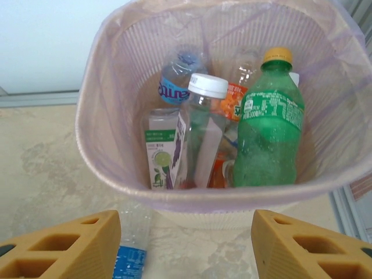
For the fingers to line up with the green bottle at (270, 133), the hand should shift 7.6 cm right.
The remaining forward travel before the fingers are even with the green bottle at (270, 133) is 12.0 cm.
